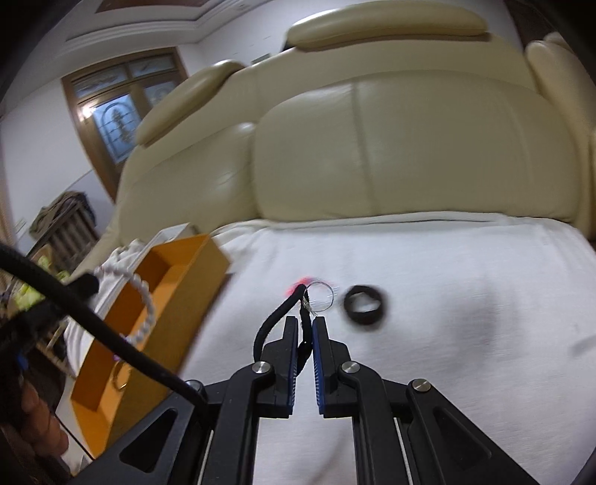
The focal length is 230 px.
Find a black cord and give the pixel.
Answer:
(276,317)

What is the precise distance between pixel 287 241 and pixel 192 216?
0.287 metres

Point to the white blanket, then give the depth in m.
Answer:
(428,299), 0.203 m

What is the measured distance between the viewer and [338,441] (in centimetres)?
13.5

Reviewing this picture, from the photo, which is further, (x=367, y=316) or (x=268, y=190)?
(x=268, y=190)

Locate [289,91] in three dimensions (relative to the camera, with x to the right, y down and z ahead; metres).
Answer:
(-0.030, -0.407, 0.434)

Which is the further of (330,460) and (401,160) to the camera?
(401,160)

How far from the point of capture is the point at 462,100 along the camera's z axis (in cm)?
22.3

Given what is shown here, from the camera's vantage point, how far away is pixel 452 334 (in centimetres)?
16.6

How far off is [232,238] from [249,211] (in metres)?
0.079

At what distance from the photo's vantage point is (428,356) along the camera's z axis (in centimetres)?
16.2

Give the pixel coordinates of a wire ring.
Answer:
(321, 297)

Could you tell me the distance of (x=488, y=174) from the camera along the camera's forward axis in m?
0.235

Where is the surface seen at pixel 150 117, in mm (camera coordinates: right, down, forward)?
(-561, -539, 581)

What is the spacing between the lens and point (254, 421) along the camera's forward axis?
5.9 cm

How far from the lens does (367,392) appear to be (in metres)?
0.066

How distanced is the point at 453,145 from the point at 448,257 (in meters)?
0.170

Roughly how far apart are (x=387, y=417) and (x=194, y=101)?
79.8 cm

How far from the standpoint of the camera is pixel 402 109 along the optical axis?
0.877 feet

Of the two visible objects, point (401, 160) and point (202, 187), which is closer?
point (401, 160)
